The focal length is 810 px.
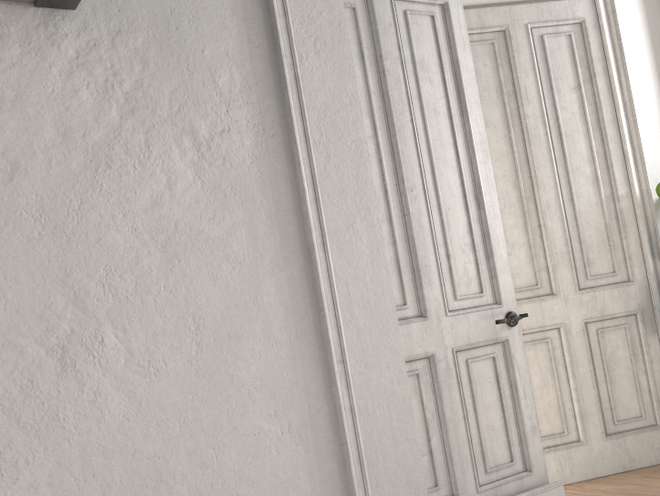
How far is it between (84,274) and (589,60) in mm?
3297

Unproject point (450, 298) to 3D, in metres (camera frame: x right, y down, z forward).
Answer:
(0.59, 0.25, 3.94)

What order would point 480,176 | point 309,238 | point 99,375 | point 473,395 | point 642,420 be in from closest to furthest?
point 99,375
point 309,238
point 473,395
point 480,176
point 642,420

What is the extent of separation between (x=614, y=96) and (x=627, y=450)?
2.09 m

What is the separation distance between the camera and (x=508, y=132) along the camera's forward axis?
4722mm

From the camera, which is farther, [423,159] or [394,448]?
[423,159]

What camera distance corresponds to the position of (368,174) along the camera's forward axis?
3767 millimetres

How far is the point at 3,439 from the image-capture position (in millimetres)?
2775

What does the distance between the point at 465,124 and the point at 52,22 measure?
2050mm

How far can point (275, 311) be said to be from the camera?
134 inches

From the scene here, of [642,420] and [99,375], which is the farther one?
[642,420]

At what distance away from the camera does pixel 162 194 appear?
10.6 ft

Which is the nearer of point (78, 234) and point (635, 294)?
point (78, 234)

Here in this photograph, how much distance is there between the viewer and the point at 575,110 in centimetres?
480

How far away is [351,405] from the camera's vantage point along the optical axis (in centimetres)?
349

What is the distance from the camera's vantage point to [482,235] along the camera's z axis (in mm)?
4121

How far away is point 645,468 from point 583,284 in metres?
1.11

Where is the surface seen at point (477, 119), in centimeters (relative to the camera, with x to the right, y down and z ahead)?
(77, -67, 422)

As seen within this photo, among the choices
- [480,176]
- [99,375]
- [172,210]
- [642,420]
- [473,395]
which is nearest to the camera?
[99,375]

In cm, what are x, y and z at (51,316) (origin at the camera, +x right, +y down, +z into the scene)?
(-99, 25, 293)

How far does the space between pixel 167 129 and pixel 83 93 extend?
340 mm

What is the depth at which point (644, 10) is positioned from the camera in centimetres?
512

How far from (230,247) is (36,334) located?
32.6 inches
